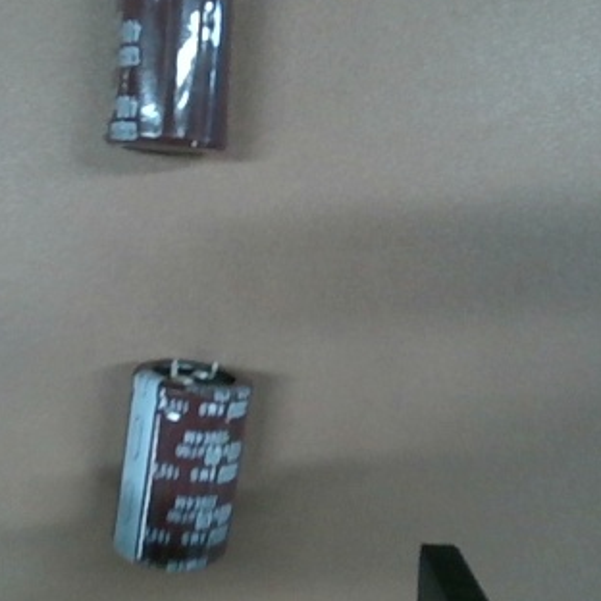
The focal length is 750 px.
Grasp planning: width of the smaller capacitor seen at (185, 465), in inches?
Around 1.1 in across.

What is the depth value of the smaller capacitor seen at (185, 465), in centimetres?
It's 17.8 cm away.

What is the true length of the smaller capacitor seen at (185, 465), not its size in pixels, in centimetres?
That's around 5.2 cm.

